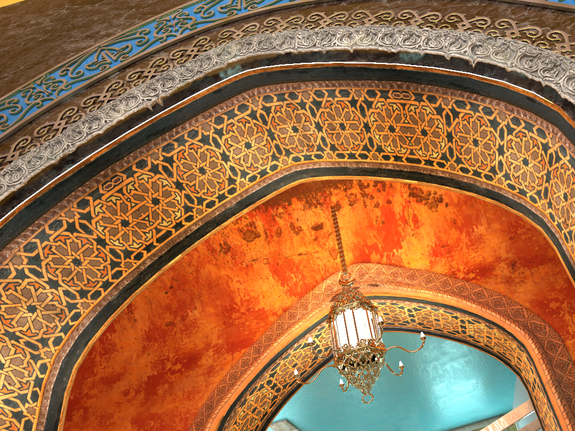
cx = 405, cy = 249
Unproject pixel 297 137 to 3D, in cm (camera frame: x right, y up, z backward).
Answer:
(-84, 88, -378)

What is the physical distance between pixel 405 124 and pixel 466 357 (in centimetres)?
596

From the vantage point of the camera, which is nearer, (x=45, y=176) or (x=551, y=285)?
(x=45, y=176)

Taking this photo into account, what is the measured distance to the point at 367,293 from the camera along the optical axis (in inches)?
231

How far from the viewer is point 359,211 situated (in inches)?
229

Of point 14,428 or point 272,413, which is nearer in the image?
point 14,428

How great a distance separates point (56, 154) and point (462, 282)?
162 inches

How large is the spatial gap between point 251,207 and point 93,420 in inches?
138

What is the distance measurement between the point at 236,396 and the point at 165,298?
5.19ft

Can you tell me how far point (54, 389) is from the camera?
3.27m

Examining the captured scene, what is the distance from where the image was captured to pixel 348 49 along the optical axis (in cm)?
306

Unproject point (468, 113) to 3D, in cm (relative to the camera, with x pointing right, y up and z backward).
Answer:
(41, 89, -313)

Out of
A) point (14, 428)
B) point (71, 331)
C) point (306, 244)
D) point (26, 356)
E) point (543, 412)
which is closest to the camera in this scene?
point (14, 428)

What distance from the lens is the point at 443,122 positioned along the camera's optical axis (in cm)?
330

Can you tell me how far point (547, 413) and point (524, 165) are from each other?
3.18m

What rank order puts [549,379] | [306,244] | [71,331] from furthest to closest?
[306,244] → [549,379] → [71,331]

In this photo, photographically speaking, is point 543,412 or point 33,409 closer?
point 33,409

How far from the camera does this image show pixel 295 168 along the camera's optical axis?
159 inches

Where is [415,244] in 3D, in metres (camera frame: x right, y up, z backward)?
(0.16, 0.06, -5.91)

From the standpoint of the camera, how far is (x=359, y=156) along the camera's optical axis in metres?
3.87

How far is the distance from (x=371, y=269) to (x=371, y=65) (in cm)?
309

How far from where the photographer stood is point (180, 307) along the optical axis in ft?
19.3

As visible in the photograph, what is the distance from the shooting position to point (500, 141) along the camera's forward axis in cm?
317
